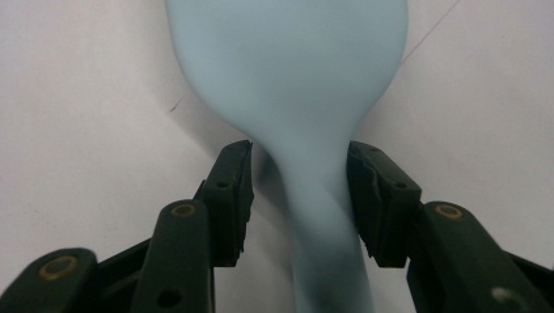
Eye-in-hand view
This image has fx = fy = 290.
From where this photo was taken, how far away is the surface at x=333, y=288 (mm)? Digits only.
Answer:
84
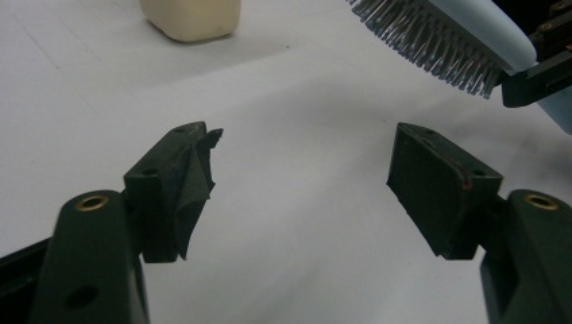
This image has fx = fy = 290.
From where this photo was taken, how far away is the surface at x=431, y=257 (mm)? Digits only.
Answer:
172
